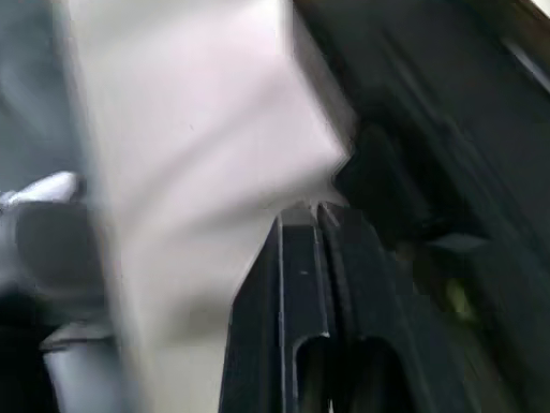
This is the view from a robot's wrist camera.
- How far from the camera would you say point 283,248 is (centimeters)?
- 7.4 centimeters
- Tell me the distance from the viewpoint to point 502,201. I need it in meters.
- 0.091 meters
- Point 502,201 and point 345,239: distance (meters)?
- 0.041 meters
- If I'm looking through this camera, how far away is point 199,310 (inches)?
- 5.3 inches
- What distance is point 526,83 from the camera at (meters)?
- 0.113 meters
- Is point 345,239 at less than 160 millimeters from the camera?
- yes
